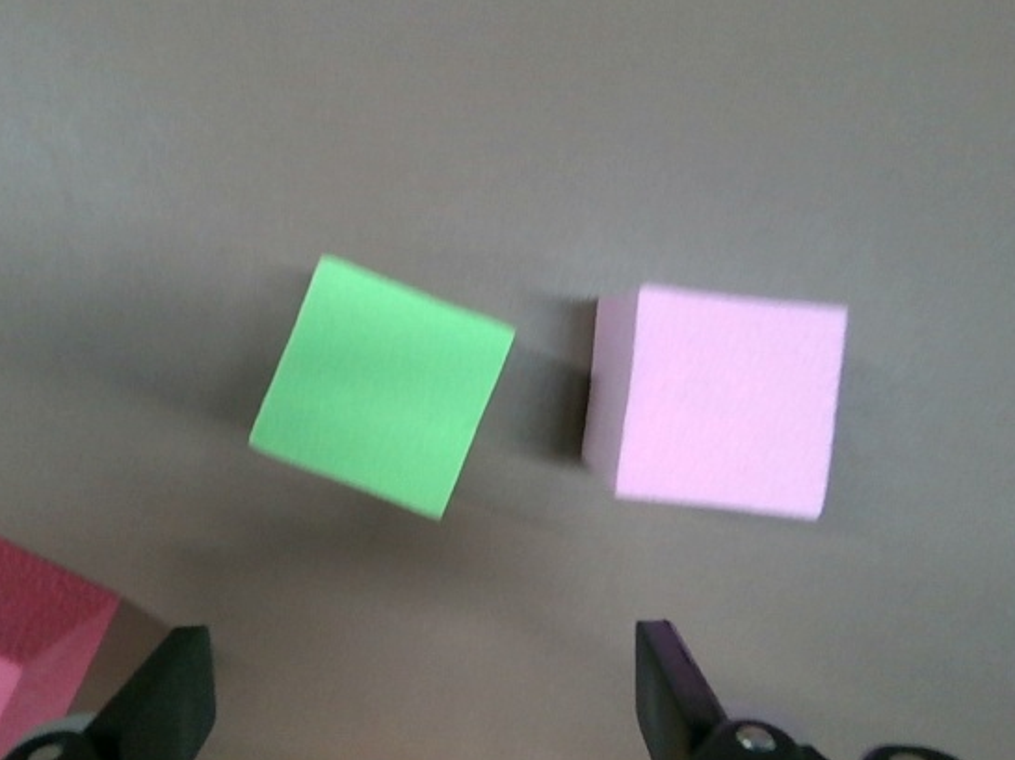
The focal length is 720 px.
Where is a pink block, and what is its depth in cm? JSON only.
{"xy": [714, 385], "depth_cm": 19.3}
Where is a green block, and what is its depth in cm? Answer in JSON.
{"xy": [387, 372], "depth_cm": 19.3}
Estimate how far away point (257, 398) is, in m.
0.26
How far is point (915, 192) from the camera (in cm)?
25.7
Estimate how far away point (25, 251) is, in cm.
26.2
